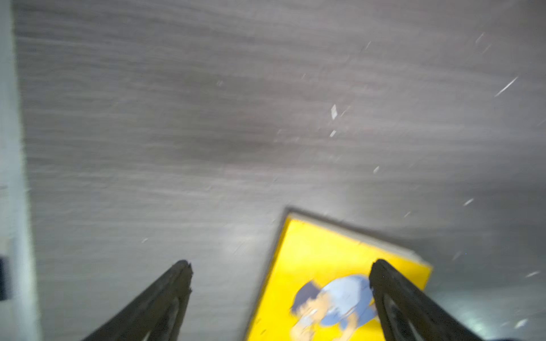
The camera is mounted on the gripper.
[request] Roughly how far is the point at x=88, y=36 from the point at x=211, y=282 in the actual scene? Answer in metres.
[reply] 0.208 metres.
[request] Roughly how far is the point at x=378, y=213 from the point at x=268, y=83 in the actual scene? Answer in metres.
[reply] 0.158 metres.
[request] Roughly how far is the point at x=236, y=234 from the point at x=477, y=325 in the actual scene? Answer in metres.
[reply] 0.304 metres.
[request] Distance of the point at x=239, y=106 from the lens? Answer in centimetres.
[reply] 16.2 centimetres.
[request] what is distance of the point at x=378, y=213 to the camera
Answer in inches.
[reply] 7.5 inches.
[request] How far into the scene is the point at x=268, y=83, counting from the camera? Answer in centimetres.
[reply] 16.3 centimetres.
